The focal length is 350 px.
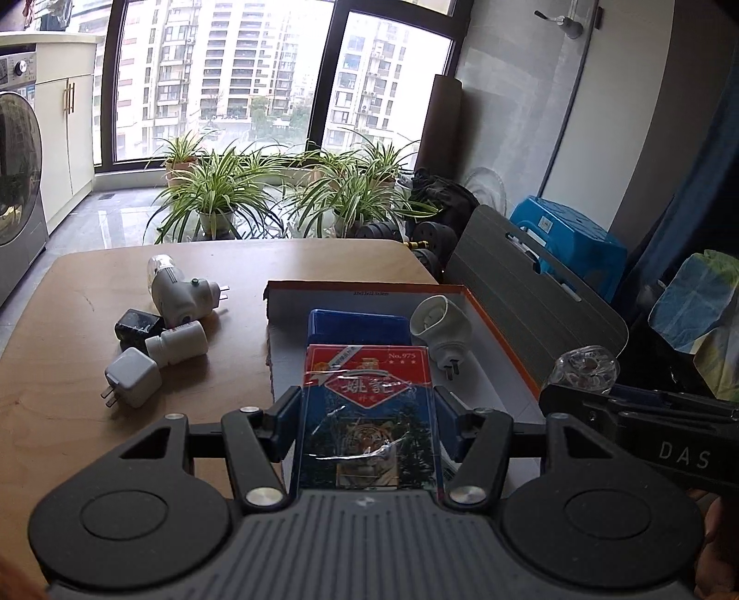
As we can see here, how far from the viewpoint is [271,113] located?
1518mm

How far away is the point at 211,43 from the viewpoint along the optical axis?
1160mm

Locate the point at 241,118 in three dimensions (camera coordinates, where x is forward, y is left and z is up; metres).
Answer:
(1.481, 0.650, 1.018)

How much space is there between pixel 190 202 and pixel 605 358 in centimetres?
120.1

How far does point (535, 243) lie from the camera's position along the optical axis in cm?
73.5

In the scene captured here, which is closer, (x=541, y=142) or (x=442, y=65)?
(x=541, y=142)

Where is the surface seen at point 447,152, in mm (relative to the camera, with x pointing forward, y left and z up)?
(1586, -407, 835)

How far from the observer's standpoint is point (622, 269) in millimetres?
740

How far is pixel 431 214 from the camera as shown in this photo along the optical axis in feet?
4.249

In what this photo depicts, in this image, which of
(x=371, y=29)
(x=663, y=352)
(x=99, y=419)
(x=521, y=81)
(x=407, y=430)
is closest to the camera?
(x=407, y=430)

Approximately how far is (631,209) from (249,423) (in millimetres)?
1092

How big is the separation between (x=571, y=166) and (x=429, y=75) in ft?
3.516

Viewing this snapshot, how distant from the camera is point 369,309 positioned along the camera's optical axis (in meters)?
0.362

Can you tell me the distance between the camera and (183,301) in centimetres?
28.8

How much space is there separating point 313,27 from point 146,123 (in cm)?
98.3

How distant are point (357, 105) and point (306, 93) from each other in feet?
0.937

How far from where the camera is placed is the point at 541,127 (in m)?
1.100

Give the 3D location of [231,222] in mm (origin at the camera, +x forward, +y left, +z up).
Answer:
(1128, 484, 333)

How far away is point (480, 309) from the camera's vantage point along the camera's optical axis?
359 millimetres

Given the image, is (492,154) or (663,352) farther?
(492,154)

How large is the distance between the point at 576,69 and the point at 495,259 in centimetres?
89.8

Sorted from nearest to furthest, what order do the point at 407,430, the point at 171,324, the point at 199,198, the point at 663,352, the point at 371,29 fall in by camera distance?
the point at 407,430 → the point at 171,324 → the point at 663,352 → the point at 199,198 → the point at 371,29

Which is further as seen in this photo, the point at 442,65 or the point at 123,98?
the point at 442,65
